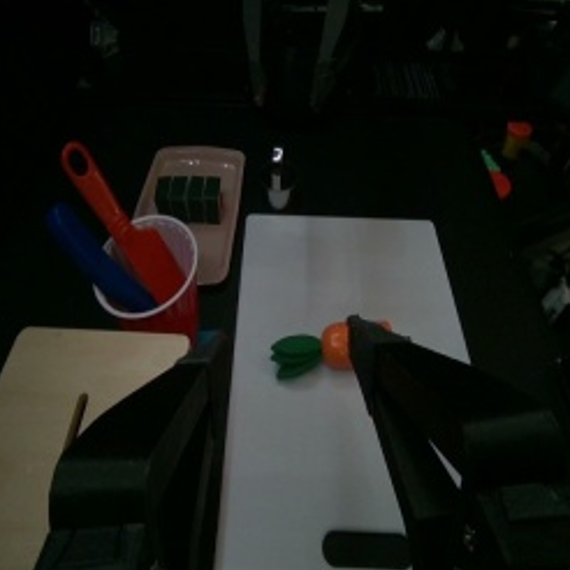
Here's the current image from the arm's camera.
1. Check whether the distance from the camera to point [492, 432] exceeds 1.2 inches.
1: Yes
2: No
1
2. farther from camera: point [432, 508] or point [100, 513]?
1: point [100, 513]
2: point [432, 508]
2
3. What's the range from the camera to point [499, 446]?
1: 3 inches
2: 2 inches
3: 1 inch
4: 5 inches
1
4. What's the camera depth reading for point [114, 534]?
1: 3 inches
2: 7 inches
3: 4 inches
1
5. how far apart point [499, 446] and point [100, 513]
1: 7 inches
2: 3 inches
2
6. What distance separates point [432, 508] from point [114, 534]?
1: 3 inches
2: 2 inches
1
